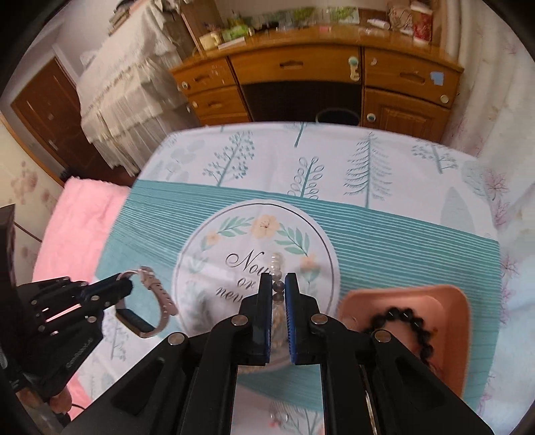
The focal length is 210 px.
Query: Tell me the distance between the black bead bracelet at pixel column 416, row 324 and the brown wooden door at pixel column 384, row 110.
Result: Looks like 71.6 centimeters.
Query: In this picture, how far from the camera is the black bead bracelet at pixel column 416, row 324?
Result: I'd estimate 14.8 centimeters.
